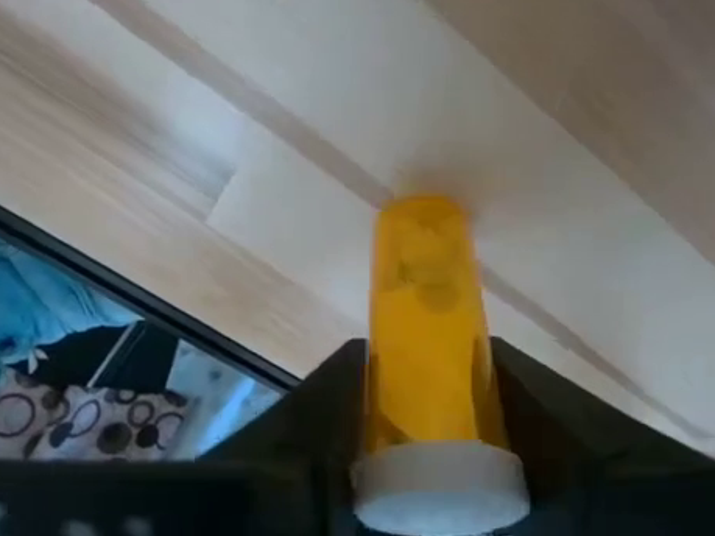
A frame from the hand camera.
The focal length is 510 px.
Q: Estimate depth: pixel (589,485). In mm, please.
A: 61 mm
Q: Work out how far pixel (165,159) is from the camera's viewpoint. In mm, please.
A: 124 mm
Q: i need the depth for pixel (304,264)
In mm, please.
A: 141 mm
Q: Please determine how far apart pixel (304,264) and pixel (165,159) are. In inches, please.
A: 1.7 in
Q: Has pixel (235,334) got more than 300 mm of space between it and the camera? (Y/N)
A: N
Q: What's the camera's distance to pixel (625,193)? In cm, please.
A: 9.5 cm
